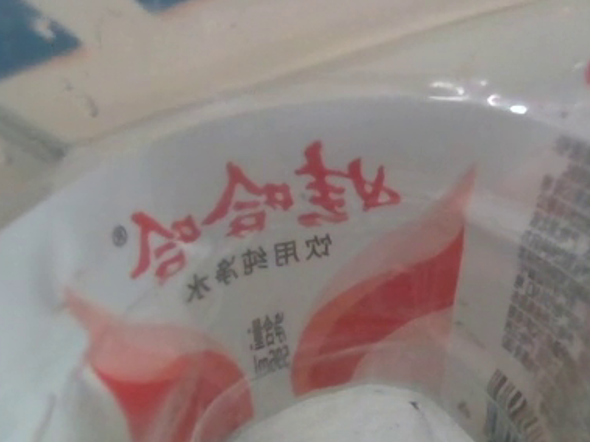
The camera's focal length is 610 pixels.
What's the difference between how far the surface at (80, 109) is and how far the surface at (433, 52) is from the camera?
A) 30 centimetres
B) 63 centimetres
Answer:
A
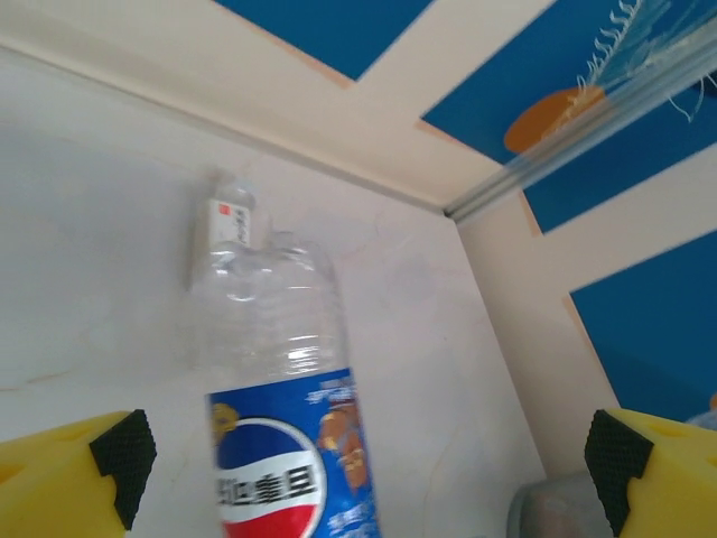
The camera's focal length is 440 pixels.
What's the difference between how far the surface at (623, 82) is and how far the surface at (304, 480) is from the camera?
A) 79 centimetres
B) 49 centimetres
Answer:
B
